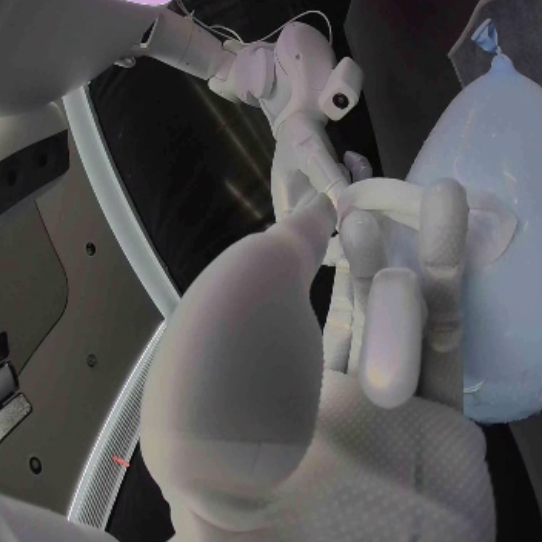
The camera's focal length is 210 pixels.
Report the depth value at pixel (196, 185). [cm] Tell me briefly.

The distance between the lens and pixel (196, 185) is 113.0 cm.

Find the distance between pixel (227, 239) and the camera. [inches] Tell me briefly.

Relative to the camera, pixel (227, 239) sits at a depth of 48.2 in.

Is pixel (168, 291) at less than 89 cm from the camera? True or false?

false

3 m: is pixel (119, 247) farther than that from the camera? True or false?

false

